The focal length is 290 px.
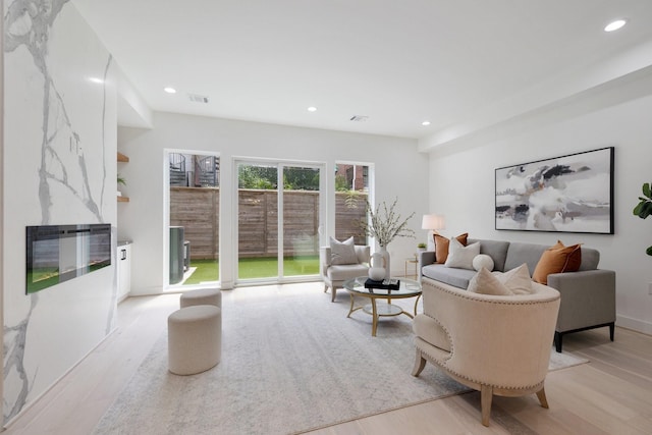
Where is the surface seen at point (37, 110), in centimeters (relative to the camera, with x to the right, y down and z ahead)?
(-191, -71, 190)

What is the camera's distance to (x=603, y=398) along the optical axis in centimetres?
188

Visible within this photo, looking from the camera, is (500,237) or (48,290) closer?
(48,290)

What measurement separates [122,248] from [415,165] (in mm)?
5283

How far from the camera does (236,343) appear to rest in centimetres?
271

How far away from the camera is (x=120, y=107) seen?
3.59m

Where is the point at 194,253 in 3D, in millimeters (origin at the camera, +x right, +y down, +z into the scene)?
(-2284, 617, 4973)

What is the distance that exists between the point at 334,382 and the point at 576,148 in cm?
384

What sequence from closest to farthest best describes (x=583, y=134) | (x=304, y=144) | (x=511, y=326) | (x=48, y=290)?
(x=511, y=326), (x=48, y=290), (x=583, y=134), (x=304, y=144)

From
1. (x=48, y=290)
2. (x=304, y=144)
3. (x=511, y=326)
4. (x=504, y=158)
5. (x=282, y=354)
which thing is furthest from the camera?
(x=304, y=144)

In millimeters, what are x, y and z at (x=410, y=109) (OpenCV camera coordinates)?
(1288, -1655, 4402)

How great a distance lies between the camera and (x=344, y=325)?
317 cm

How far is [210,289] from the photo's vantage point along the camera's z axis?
3066mm

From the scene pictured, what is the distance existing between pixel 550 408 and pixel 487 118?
12.5ft

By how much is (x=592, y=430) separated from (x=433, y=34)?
10.1 ft

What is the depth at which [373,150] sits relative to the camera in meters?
5.67

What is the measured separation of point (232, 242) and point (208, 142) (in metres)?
1.71

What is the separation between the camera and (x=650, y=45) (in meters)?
2.60

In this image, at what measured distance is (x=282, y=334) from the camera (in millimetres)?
2936

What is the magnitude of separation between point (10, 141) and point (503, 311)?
2.97m

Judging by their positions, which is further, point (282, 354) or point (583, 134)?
point (583, 134)

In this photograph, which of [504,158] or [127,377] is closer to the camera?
[127,377]

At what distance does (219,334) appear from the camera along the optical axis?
7.73 feet
